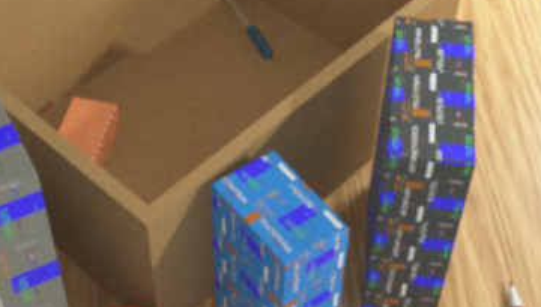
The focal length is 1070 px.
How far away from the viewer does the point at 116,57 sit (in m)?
1.16

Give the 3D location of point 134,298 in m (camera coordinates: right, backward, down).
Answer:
(-0.119, -0.930, 0.127)

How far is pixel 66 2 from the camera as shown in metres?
1.05

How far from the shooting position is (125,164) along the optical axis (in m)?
1.07

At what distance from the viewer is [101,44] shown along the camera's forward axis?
1.13m

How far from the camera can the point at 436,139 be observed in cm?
80.9

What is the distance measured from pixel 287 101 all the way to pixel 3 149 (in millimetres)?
284

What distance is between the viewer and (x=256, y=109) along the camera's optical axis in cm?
112.3

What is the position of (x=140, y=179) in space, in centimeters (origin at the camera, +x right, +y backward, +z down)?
(-12.9, -105.8, 2.6)

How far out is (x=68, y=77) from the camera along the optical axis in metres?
1.11

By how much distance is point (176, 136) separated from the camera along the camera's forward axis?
1.10m
